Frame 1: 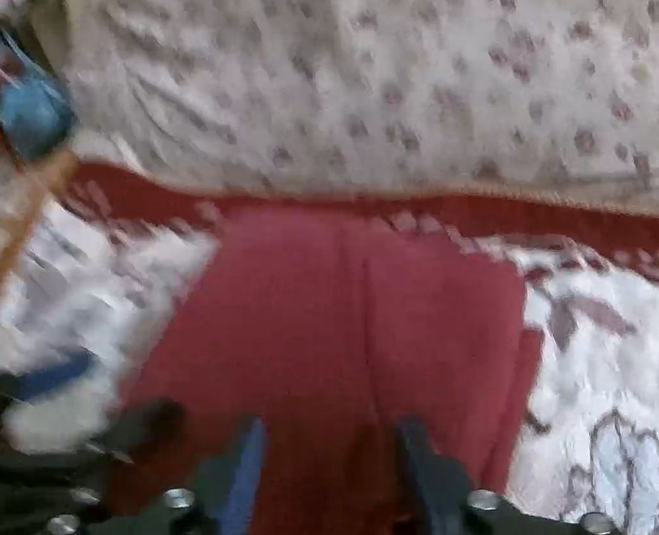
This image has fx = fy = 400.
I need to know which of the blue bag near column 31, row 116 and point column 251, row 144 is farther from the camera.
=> the blue bag near column 31, row 116
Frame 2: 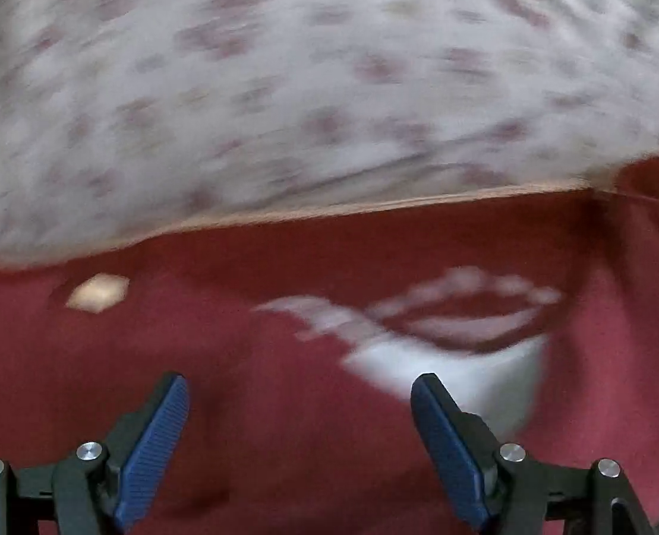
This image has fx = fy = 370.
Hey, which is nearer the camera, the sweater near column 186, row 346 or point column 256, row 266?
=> the sweater near column 186, row 346
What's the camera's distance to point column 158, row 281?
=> 26.4 cm
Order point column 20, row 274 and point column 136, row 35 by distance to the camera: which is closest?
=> point column 136, row 35
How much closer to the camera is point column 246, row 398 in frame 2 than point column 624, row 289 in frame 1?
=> 7.6 cm
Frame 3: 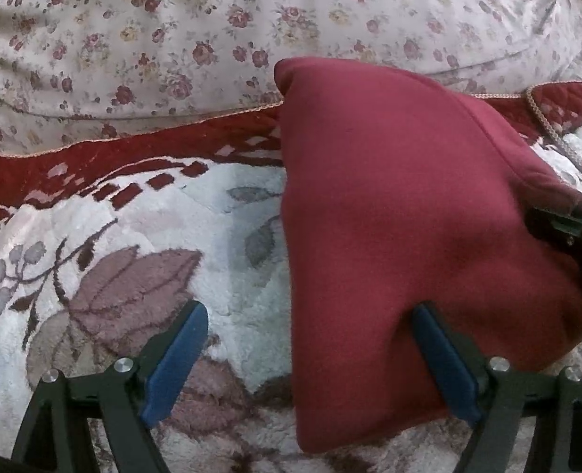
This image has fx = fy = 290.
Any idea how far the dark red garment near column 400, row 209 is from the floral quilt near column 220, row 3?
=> 32.8 cm
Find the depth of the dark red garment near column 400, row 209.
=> 11.5 cm
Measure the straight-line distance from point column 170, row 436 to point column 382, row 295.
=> 11.5 cm
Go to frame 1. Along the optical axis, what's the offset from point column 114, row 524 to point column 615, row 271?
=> 20.2 cm
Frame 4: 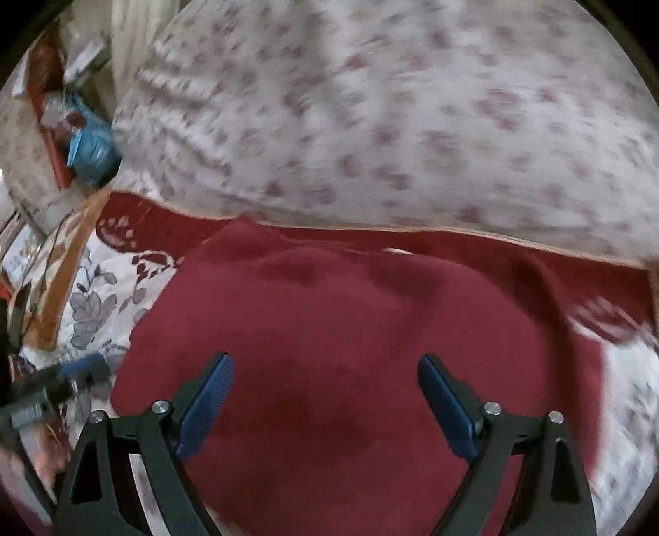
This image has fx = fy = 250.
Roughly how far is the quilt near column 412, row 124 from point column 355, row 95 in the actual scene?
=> 7.9 cm
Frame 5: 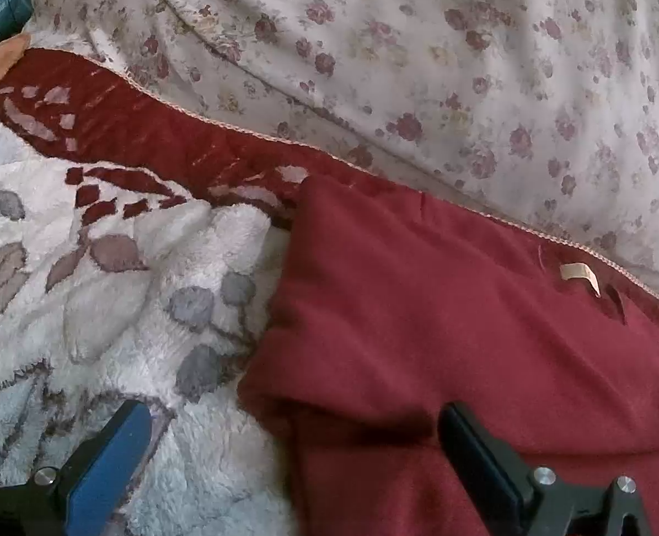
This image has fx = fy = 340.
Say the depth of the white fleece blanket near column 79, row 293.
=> 15.6 cm
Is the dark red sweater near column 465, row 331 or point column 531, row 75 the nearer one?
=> the dark red sweater near column 465, row 331
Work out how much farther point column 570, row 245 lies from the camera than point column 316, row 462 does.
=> 19.6 cm
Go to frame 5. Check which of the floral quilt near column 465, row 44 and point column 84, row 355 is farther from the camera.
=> the floral quilt near column 465, row 44
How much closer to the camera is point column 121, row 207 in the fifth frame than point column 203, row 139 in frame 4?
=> 13.9 cm
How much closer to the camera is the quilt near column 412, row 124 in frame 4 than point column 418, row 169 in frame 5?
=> 7.2 cm
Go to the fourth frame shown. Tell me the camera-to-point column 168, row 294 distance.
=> 21.1 cm
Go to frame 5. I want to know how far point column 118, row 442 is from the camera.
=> 7.3 cm
